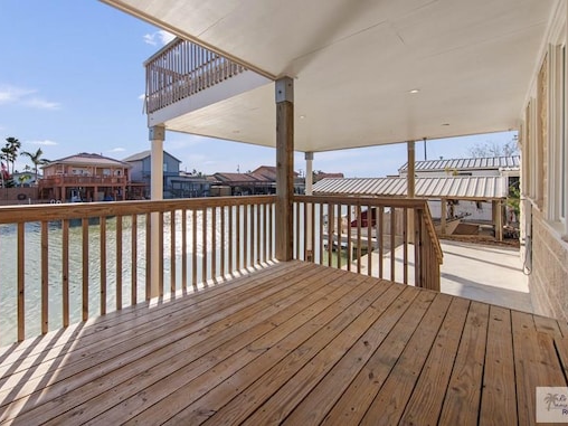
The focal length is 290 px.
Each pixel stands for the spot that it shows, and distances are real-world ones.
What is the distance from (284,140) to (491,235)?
918cm

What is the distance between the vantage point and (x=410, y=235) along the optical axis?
8196 mm

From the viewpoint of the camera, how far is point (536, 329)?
2138 mm

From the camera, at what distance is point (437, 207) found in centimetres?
1373

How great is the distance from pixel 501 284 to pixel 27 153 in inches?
565

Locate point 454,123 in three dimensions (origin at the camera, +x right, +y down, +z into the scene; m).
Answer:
(3.37, -1.79, 6.12)

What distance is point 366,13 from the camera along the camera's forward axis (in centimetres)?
246

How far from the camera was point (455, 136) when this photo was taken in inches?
291

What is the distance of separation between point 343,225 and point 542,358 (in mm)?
11581

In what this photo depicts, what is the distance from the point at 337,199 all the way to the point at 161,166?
3815 millimetres

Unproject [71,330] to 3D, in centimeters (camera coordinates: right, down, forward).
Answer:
(-149, 82, 192)

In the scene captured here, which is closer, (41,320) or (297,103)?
(41,320)

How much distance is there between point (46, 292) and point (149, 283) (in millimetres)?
803

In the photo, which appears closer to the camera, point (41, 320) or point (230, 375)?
point (230, 375)

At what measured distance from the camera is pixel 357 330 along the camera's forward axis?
2031mm

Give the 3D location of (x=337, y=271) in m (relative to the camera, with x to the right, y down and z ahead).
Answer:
(0.60, 0.68, 3.46)

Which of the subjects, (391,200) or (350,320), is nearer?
(350,320)

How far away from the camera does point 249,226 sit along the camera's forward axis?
374 cm

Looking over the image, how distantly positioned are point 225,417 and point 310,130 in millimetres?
6222

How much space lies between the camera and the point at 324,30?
106 inches

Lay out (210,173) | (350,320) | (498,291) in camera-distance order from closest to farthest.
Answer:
1. (350,320)
2. (498,291)
3. (210,173)

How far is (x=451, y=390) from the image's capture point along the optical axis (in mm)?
1429

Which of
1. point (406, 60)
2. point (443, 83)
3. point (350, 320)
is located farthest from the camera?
point (443, 83)
